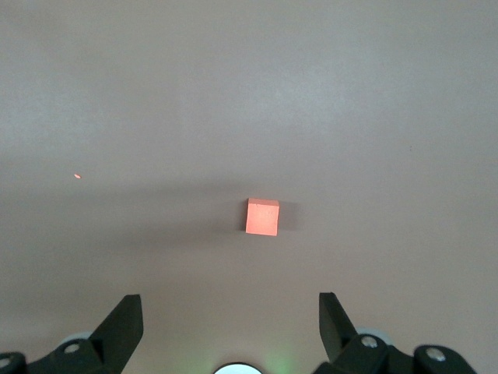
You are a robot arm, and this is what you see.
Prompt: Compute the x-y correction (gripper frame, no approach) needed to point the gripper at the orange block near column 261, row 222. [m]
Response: Right by 0.036 meters / down by 0.057 meters

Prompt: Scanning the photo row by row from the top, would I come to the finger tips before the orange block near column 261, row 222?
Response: No

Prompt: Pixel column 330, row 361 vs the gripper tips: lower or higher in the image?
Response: Lower

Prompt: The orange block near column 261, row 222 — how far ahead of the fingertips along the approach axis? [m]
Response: 0.425 meters

